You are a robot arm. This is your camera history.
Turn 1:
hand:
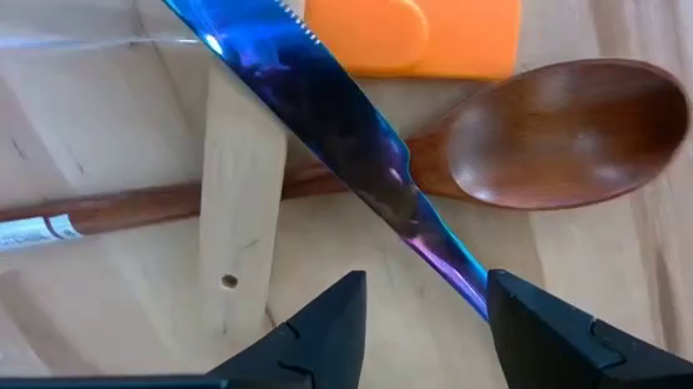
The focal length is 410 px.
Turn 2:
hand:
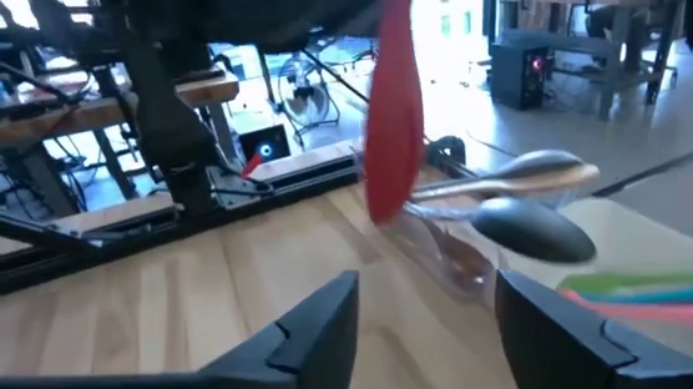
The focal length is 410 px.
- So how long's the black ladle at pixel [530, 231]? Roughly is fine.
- Around 0.09 m
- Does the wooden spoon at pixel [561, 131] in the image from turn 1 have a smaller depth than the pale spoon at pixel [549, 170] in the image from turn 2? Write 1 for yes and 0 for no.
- 1
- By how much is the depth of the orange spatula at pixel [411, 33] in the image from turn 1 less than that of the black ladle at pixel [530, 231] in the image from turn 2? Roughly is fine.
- 0.18 m
